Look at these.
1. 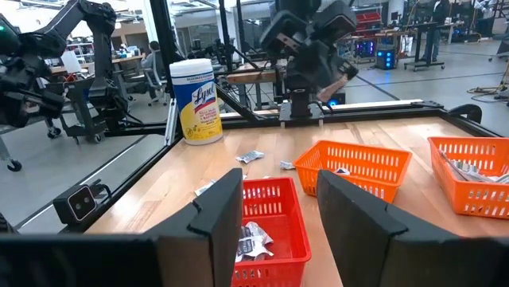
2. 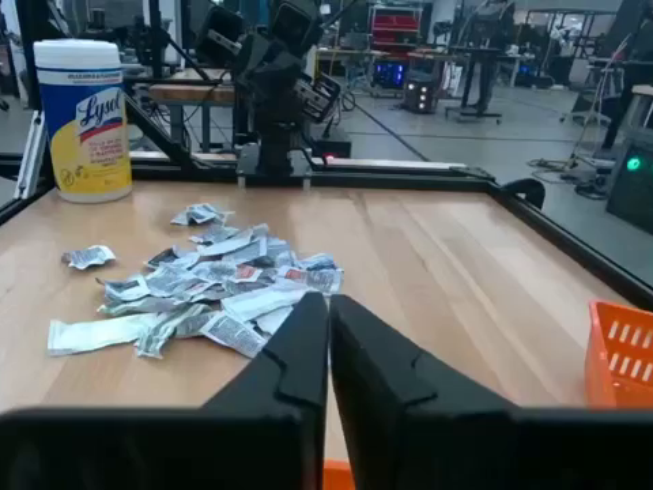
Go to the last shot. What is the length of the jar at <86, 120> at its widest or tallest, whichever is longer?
It's about 0.198 m long.
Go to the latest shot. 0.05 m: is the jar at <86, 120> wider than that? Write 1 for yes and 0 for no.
1
